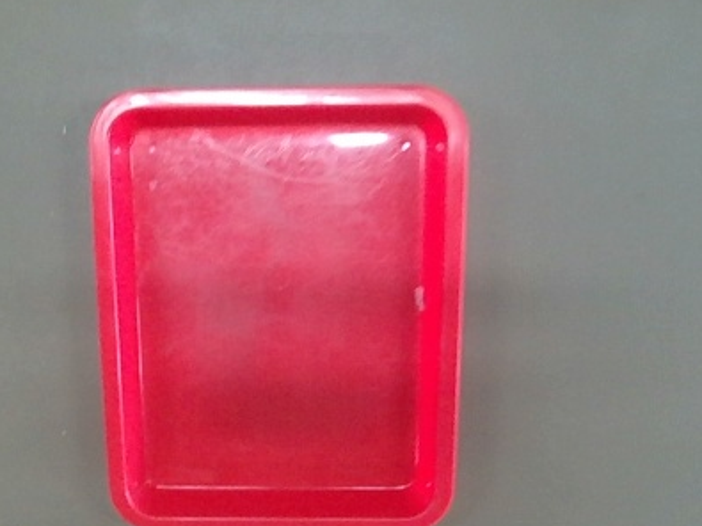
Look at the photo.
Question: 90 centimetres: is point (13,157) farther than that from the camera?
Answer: No

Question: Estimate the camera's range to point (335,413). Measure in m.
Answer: Around 0.542 metres

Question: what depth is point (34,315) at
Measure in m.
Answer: Around 0.513 metres

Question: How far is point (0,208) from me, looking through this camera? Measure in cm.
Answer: Around 50.0 centimetres

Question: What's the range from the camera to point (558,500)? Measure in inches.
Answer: Around 22.3 inches

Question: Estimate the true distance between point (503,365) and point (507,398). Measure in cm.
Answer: Around 2.8 centimetres

